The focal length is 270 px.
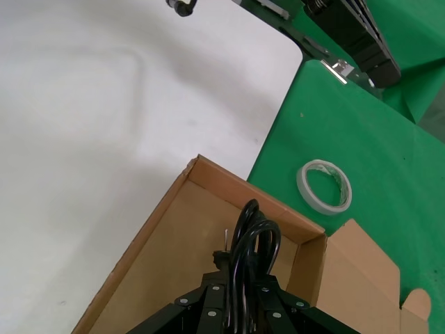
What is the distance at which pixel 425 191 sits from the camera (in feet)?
1.710

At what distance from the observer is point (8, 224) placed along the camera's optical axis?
258mm

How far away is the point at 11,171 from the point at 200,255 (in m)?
0.219

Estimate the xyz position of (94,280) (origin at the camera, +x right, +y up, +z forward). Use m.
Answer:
(-0.126, -0.108, 0.263)

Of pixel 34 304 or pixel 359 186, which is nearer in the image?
pixel 34 304

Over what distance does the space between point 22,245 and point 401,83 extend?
1.443 m

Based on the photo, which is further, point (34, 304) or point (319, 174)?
point (319, 174)

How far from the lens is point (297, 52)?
0.594 meters

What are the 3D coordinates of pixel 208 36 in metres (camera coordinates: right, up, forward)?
(-0.030, 0.250, 0.510)

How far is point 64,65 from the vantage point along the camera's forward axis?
0.365 metres

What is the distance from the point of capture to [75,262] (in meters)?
0.263

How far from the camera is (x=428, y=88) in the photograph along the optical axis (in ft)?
3.656

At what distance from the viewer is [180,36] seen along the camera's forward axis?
0.481m

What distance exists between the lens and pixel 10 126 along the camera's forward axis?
0.302 m

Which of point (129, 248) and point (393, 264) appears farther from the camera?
point (393, 264)

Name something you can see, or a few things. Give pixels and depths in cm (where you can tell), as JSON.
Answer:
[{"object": "box floor", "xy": [157, 262], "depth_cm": 28.8}, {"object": "cord", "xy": [249, 233]}]

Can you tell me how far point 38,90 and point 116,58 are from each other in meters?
0.119

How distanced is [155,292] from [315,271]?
0.175 m
